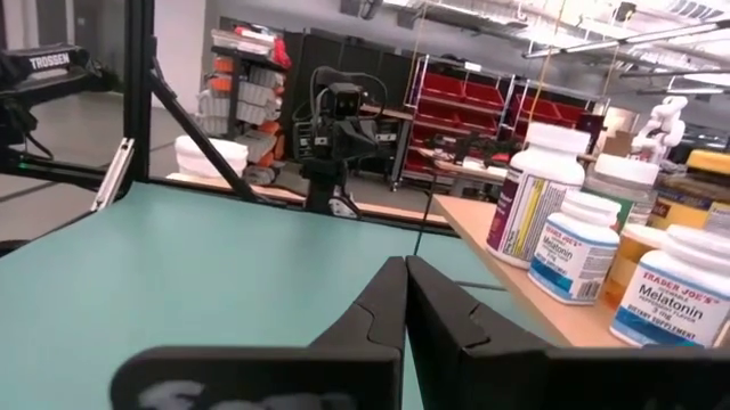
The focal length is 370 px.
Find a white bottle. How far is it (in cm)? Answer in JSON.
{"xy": [578, 238], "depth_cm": 27.3}
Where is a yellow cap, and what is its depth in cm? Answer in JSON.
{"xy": [711, 161], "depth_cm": 32.5}
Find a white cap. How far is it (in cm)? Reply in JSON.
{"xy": [561, 138], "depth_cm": 31.2}
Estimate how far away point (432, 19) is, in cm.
455.1
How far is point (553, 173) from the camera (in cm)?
31.1
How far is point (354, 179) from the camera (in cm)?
468.2
